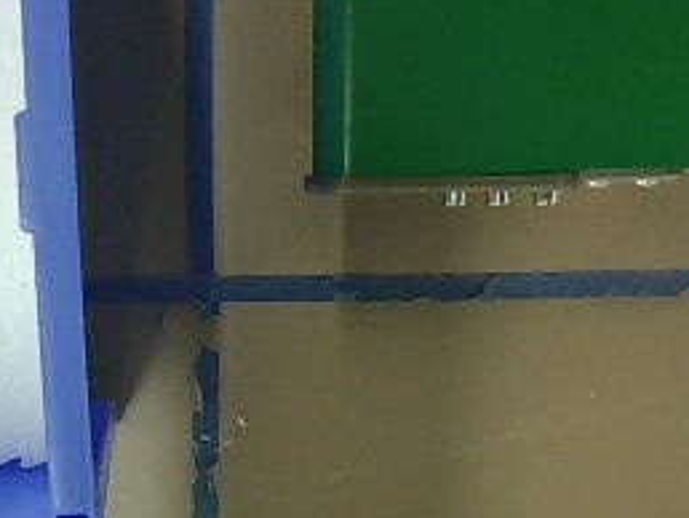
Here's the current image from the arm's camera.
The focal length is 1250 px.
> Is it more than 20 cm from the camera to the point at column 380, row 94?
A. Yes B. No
A
